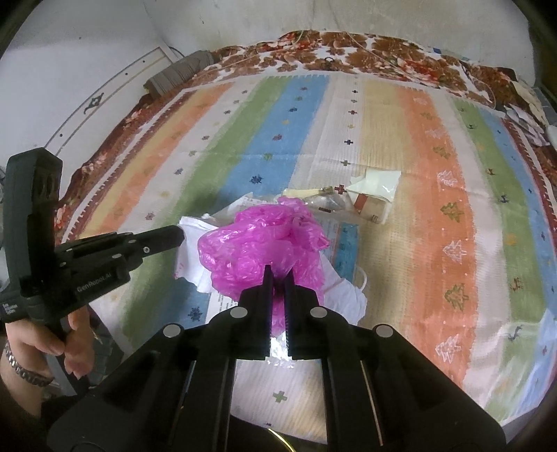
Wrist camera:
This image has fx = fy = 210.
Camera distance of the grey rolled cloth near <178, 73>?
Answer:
Seen from the camera, the grey rolled cloth near <178, 73> lies at a depth of 81.2 cm.
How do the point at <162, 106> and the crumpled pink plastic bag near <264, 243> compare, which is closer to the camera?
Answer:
Checking the point at <162, 106> against the crumpled pink plastic bag near <264, 243>, the one with less depth is the crumpled pink plastic bag near <264, 243>.
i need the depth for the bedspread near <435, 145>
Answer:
The bedspread near <435, 145> appears at a camera distance of 32.3 cm.
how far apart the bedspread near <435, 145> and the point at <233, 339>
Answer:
Straight-line distance, the bedspread near <435, 145> to the point at <233, 339>: 46.4 cm.
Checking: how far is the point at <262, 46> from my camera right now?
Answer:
The point at <262, 46> lies at roughly 77.6 cm from the camera.
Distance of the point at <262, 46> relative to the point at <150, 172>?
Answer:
The 3D distance between the point at <150, 172> and the point at <262, 46> comes to 81.9 cm.
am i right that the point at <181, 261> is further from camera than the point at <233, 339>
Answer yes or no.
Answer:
yes
